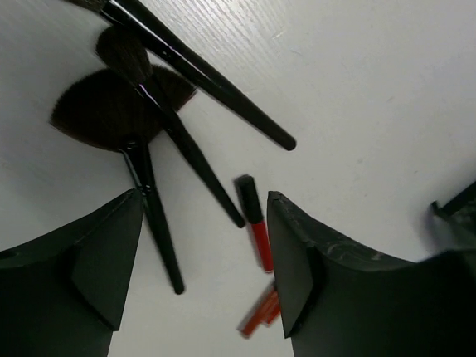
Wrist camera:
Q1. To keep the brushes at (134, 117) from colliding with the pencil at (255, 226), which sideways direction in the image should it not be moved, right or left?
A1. Right.

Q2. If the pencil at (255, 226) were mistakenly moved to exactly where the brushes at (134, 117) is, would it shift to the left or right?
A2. Left.

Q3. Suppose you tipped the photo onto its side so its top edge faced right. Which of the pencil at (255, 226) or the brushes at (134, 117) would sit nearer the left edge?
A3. The pencil.

